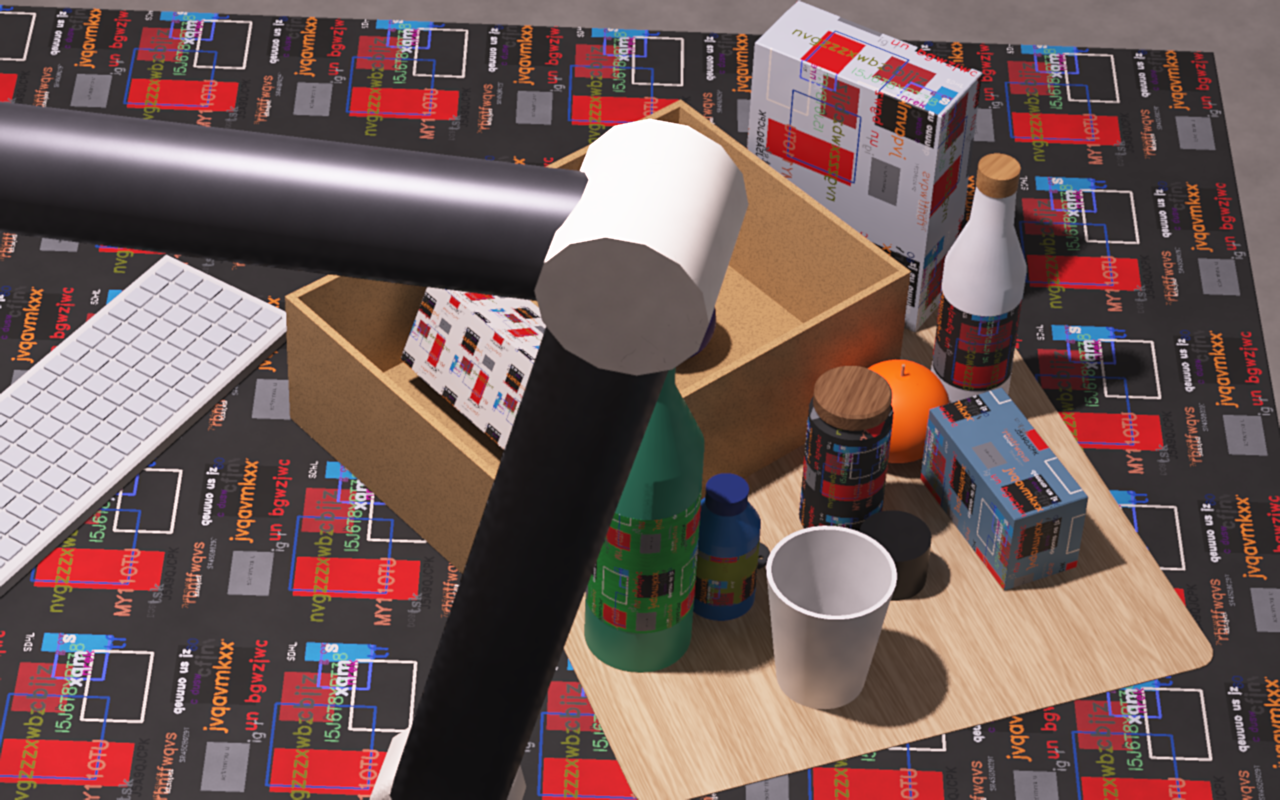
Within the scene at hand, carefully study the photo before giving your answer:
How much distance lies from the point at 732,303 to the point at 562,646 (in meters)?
0.740

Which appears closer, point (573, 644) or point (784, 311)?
point (573, 644)

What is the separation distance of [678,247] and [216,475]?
2.885 ft

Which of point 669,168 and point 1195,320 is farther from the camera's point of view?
point 1195,320

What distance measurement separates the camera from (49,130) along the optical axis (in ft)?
6.216

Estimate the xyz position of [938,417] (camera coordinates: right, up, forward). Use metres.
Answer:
(0.217, -0.013, 2.567)

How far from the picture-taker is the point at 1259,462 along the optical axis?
265.3cm

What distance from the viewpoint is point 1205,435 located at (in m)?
2.673

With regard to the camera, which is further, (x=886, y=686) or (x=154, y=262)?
(x=154, y=262)

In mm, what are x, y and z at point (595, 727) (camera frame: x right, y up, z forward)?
(-31, -225, 2432)

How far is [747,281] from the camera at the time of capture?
9.110 feet

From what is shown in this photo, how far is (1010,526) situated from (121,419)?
0.660 metres

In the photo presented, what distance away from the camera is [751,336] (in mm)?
2729

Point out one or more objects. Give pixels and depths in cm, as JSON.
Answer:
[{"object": "jar", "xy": [846, 448], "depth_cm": 249.6}]

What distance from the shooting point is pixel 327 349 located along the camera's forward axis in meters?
2.548

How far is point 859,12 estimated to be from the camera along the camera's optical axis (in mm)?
4547

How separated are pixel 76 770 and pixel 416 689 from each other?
0.787 feet

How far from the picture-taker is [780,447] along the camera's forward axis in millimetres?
2627
